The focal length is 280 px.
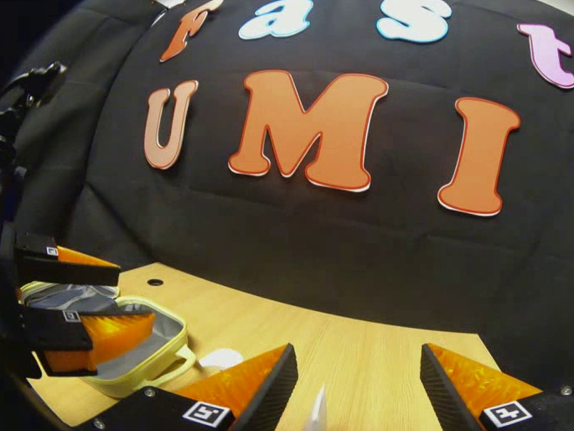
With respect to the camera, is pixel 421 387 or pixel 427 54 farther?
pixel 427 54

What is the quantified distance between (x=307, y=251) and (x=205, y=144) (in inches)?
17.29

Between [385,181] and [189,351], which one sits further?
[385,181]

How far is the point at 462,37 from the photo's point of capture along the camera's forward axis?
42.7 centimetres

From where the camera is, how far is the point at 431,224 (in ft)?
1.76

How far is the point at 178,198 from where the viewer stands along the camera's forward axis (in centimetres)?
78.8

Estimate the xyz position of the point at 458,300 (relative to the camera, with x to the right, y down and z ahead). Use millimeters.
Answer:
(416, 242, 537)

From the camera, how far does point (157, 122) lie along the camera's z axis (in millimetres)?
795

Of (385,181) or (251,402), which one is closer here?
(251,402)

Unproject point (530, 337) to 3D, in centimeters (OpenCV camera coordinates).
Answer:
(66.8, 40.2, 45.3)

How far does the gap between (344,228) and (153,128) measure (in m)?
0.74

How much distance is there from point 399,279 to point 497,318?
1.034 ft

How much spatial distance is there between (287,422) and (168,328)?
0.32 metres

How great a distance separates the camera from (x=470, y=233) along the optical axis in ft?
1.66

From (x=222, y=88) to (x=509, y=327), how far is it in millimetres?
1112

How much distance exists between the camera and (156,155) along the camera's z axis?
31.71 inches

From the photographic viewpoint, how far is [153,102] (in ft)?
2.62

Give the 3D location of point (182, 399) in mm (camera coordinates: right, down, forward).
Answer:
(-46, 75, 73)

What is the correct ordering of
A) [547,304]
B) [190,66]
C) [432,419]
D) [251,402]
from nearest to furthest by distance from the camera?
1. [251,402]
2. [432,419]
3. [547,304]
4. [190,66]

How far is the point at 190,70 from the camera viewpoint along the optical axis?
0.72 meters

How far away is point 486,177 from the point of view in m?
0.47

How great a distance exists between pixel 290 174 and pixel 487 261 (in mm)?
531

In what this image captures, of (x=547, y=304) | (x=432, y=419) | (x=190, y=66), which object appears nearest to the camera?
(x=432, y=419)
